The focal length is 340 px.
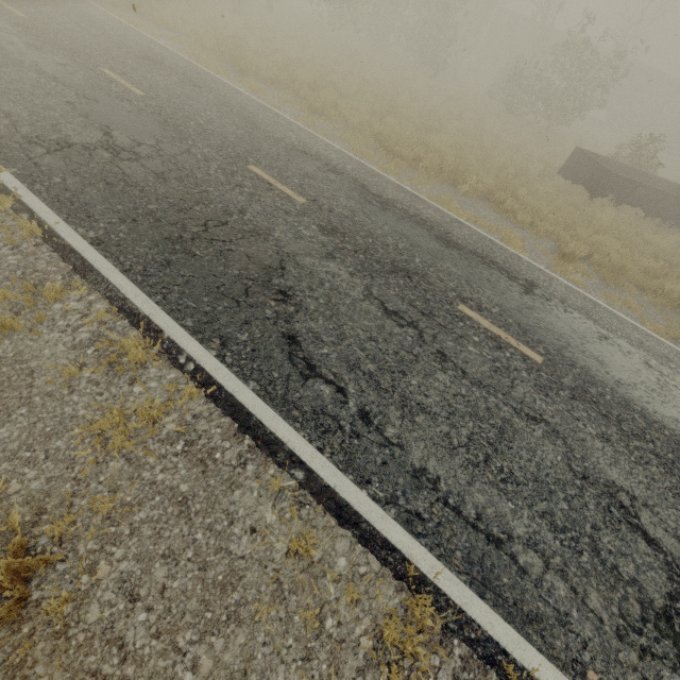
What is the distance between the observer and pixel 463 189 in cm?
988

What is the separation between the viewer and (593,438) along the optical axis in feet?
14.6

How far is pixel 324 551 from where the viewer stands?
297 cm

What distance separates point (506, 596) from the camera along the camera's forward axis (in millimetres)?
2996

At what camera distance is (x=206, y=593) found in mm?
2590

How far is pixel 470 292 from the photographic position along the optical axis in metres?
6.03

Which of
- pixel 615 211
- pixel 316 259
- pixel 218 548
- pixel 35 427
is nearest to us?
pixel 218 548

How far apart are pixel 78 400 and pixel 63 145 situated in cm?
496

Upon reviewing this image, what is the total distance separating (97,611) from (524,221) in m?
11.4

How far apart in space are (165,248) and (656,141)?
76.2ft

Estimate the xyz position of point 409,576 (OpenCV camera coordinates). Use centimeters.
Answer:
(61, 206, 296)

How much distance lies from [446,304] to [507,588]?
378 centimetres

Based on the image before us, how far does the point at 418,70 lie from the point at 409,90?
10.0 metres

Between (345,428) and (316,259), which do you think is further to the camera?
(316,259)

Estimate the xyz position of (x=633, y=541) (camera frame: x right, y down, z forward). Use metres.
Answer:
(3.15, 2.16, 3.64)

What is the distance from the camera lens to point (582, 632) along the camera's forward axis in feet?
9.72

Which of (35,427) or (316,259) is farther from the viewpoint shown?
(316,259)

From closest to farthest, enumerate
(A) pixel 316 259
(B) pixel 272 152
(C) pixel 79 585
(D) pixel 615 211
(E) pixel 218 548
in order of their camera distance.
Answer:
(C) pixel 79 585 < (E) pixel 218 548 < (A) pixel 316 259 < (B) pixel 272 152 < (D) pixel 615 211

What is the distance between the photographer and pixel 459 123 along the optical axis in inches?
604

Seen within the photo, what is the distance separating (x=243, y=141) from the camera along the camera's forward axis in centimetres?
762

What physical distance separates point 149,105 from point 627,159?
21761mm

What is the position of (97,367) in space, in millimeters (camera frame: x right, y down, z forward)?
(-2516, 281, 3523)

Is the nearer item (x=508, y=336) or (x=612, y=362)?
(x=508, y=336)
